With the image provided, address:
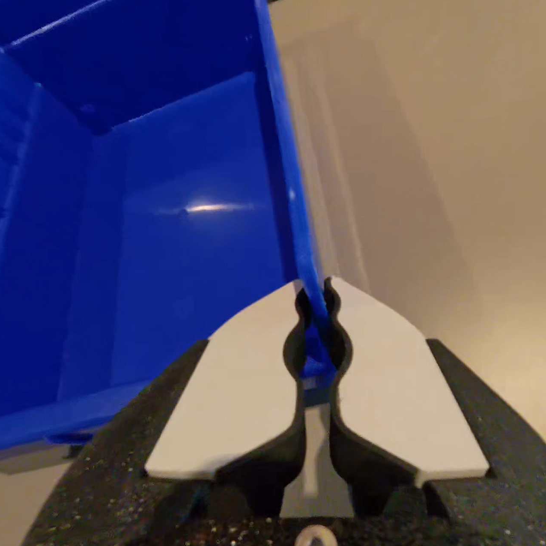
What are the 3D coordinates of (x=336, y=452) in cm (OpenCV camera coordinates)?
(1.5, 4.0, 7.0)

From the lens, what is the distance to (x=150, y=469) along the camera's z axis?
64 mm

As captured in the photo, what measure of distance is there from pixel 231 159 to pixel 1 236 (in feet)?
0.518

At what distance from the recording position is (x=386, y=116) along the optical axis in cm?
24.5

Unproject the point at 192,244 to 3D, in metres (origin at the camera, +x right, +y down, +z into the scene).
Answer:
(-0.052, -0.016, 0.258)

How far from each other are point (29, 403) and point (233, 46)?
0.291 metres

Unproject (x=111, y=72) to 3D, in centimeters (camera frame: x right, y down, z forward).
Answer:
(-12.3, -15.5, 32.1)

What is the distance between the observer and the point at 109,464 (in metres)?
0.065

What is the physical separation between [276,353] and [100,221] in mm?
260

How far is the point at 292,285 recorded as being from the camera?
0.120 metres

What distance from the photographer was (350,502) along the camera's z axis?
14.3 centimetres

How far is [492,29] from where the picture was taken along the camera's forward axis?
0.245 meters

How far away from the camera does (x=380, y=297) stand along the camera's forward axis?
0.185m

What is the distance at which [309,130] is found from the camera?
268 mm

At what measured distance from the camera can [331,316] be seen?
4.60 inches

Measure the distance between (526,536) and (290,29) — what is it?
38.6 centimetres
